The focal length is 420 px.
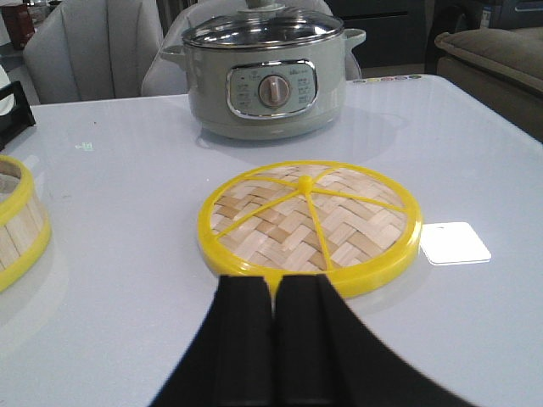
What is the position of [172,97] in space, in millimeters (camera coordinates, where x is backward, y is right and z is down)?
(-841, -193, -192)

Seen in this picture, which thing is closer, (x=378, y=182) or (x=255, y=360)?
(x=255, y=360)

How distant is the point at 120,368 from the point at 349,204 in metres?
0.234

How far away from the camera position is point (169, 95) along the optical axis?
919 mm

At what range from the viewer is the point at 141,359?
30.2 cm

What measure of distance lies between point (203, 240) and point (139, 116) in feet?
1.459

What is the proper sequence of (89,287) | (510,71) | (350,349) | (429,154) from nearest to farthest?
(350,349) → (89,287) → (429,154) → (510,71)

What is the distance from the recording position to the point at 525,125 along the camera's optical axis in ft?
3.826

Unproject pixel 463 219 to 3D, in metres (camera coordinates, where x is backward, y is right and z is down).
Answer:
(-0.423, 0.196, 0.026)

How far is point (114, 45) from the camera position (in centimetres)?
142.7

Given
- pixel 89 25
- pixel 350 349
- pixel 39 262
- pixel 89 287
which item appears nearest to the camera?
pixel 350 349

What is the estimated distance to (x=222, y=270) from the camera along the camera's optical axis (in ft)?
1.186

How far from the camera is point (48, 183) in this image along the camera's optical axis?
1.811 feet

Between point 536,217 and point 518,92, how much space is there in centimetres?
94.3

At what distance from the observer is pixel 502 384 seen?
0.268 metres

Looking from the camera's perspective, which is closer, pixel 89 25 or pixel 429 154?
pixel 429 154

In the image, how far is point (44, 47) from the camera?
1381mm

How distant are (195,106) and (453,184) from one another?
14.41 inches

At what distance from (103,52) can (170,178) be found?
43.77 inches

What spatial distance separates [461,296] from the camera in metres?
0.334

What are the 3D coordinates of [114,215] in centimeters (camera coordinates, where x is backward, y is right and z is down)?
(-47.3, -17.3, 2.5)

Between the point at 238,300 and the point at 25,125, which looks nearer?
the point at 238,300

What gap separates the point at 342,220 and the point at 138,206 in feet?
0.798
